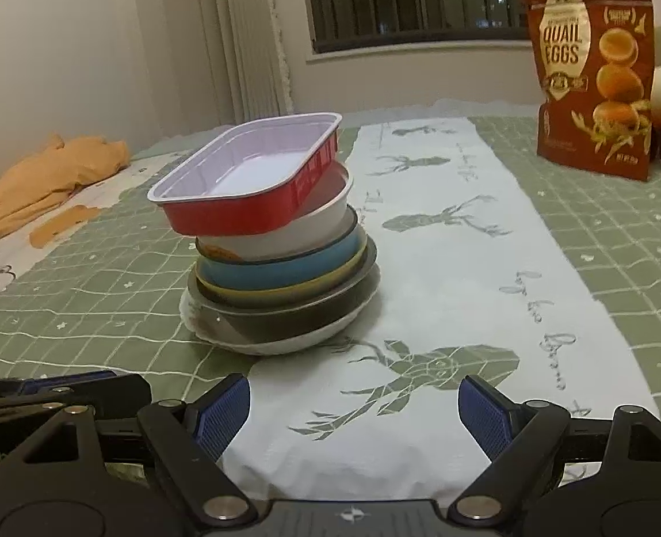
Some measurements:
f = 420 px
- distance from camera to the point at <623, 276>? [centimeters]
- ~34.9 centimeters
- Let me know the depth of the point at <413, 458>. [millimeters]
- ~232 millimeters
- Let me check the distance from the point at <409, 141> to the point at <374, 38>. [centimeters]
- ~159.0 centimeters
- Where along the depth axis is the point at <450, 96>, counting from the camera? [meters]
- ~2.174 meters
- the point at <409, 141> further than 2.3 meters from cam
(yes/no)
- no
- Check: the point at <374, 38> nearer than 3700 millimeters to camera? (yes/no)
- yes
